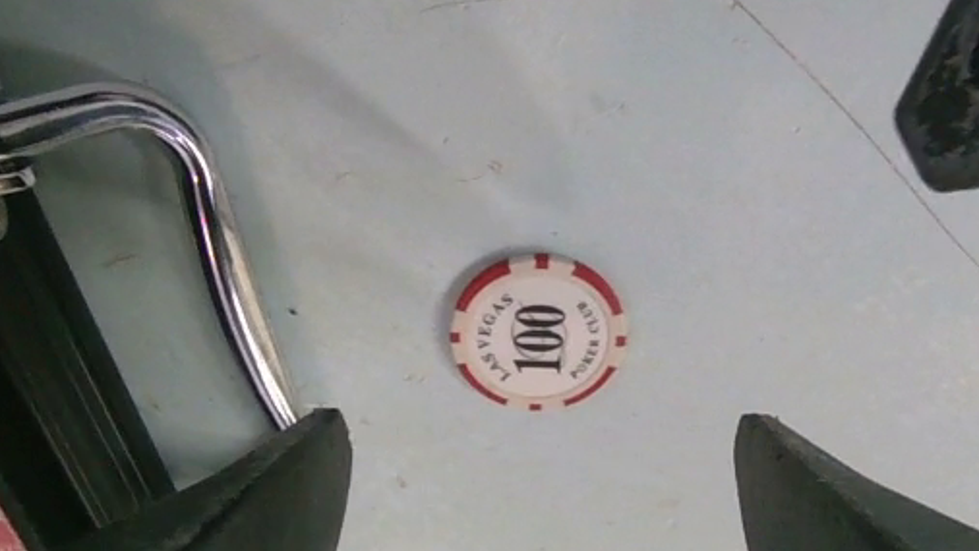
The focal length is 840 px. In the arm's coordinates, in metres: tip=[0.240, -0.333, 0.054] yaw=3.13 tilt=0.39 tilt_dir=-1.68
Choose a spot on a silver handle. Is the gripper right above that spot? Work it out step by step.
Silver handle: pixel (20, 128)
Where the gripper would land: (528, 311)
Offset right in the image: about -0.085 m
Offset up in the image: about 0.051 m
Image right, in the arm's axes = (cos(yaw), sin(yaw)) = (cos(3.13), sin(3.13)) = (-1.000, 0.012)
Image up, in the arm's axes = (-sin(yaw), cos(yaw)) = (-0.012, -1.000)
Move = offset right * image right + offset up * image up = -0.085 * (-1.000, 0.012) + 0.051 * (-0.012, -1.000) = (0.084, -0.052) m
Target = tip + move = (0.240, -0.333) + (0.084, -0.052) = (0.324, -0.385) m
Distance to move = sqrt(0.084^2 + (-0.052)^2) = 0.099 m
Lined up (within 0.02 m)? 0.099 >= 0.02, so no
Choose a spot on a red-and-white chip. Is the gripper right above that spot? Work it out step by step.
Red-and-white chip: pixel (538, 321)
Where the gripper would land: (528, 311)
Offset right in the image: about 0.003 m
Offset up in the image: about -0.002 m
Image right, in the arm's axes = (cos(yaw), sin(yaw)) = (cos(3.13), sin(3.13)) = (-1.000, 0.012)
Image up, in the arm's axes = (-sin(yaw), cos(yaw)) = (-0.012, -1.000)
Move = offset right * image right + offset up * image up = 0.003 * (-1.000, 0.012) + (-0.002) * (-0.012, -1.000) = (-0.003, 0.002) m
Target = tip + move = (0.240, -0.333) + (-0.003, 0.002) = (0.237, -0.331) m
Distance to move = sqrt((-0.003)^2 + 0.002^2) = 0.004 m
Lined up (within 0.02 m)? 0.004 < 0.02, so yes
